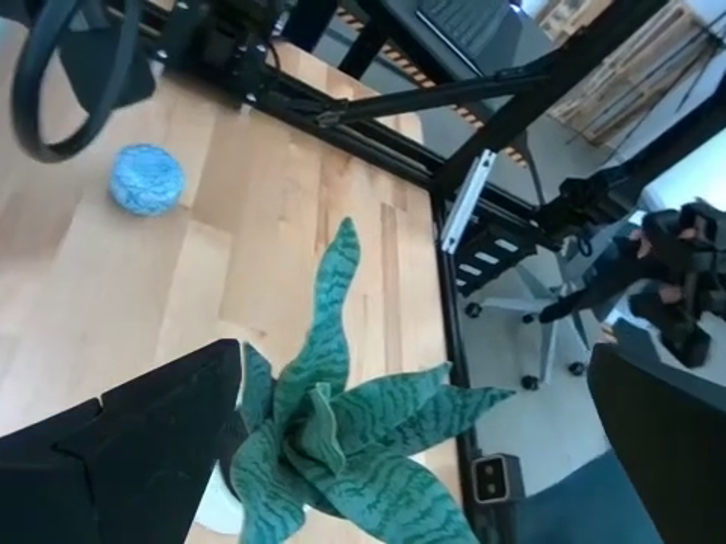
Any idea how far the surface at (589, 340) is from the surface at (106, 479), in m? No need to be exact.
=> Approx. 2.56 metres
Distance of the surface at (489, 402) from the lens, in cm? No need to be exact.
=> Approx. 29 centimetres
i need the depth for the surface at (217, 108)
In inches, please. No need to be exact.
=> Approx. 23 inches
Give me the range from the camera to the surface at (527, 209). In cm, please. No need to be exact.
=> Approx. 85 centimetres
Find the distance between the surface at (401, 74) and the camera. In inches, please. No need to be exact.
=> Approx. 106 inches
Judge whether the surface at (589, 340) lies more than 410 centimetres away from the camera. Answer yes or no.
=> No
